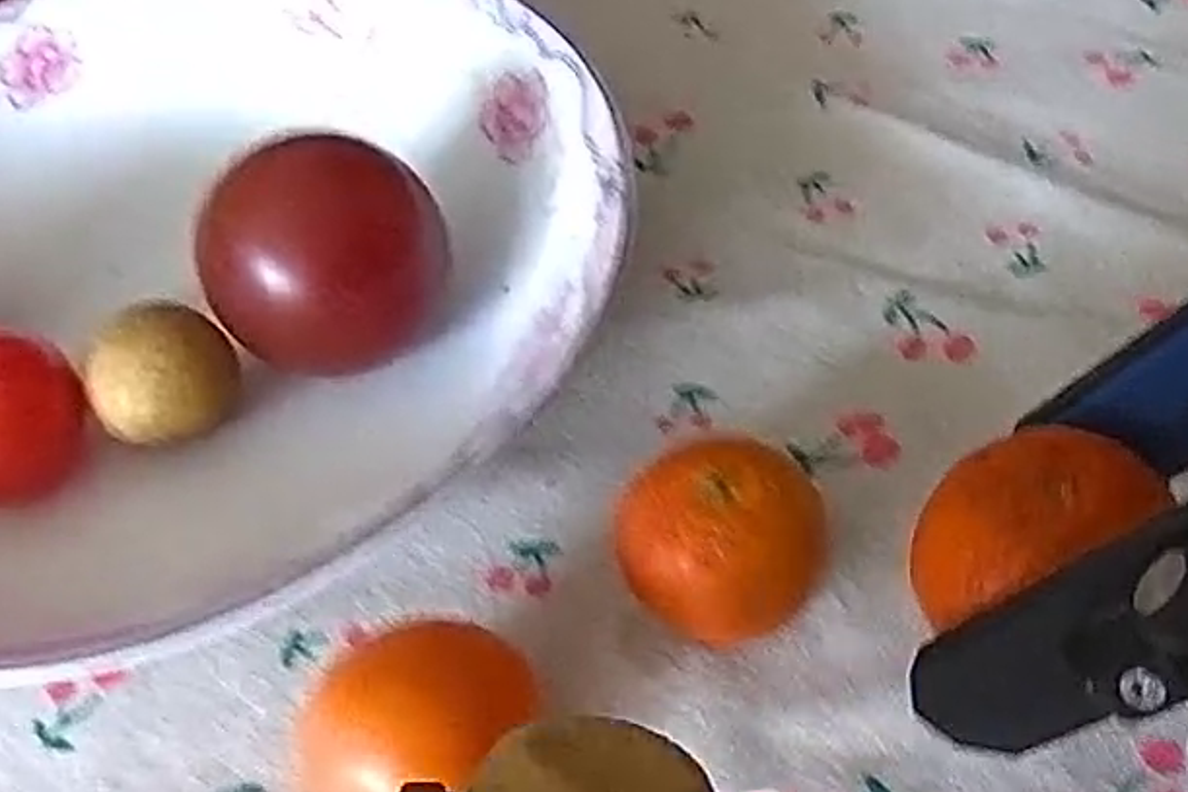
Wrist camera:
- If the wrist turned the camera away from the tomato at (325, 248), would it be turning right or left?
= right
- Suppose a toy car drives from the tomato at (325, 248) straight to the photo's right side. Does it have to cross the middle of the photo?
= yes
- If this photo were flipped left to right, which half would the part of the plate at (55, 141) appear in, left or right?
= right
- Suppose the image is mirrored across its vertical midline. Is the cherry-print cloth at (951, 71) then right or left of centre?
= left
